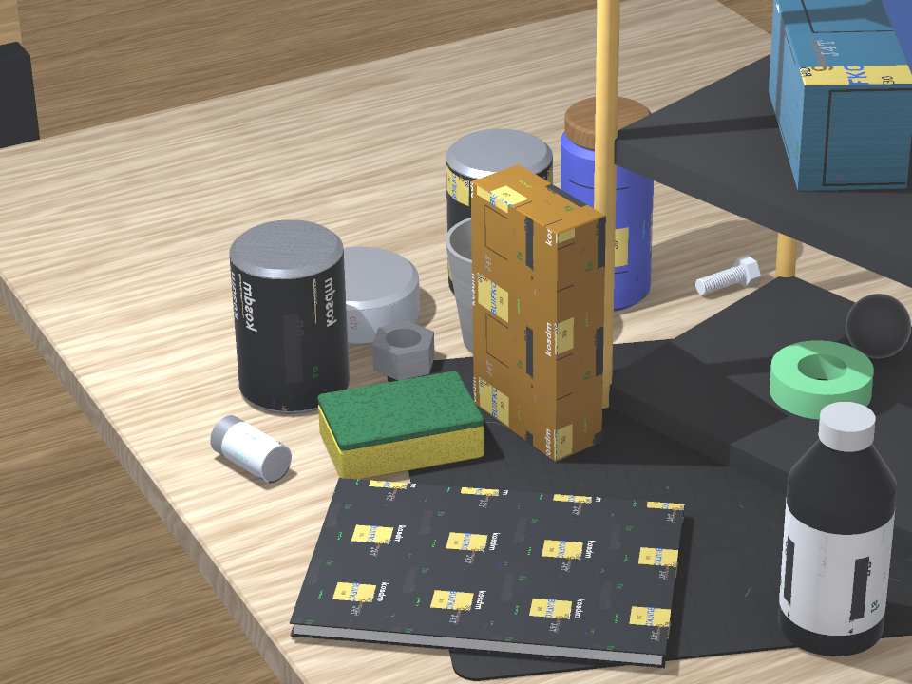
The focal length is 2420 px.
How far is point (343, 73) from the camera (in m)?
2.041
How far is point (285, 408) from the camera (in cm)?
158.9
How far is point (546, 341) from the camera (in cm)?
150.1
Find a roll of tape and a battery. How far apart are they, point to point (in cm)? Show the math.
Roll of tape: at (813, 365), depth ~ 158.2 cm
Battery: at (251, 448), depth ~ 152.2 cm
Offset in the image plane ~ 36.6 cm
Depth offset = 158.2 - 152.2 = 6.0 cm
Total distance = sqrt(offset in the image plane**2 + depth offset**2) = sqrt(36.6**2 + 6.0**2) = 37.1 cm
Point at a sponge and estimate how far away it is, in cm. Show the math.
Location: (401, 426)
Edges: (323, 439), (480, 412)
Span in the image = sqrt((480 - 323)**2 + (439 - 412)**2) = 159 px
True span ~ 10.2 cm
Depth = focal length * true span / span in the image = 2420 * 10.2 / 159 = 155.2 cm
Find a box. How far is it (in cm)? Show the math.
Location: (538, 310)
Edges: (538, 176), (538, 448)
Span in the image = 448 - 176 = 272 px
True span ~ 17.6 cm
Depth = focal length * true span / span in the image = 2420 * 17.6 / 272 = 156.6 cm
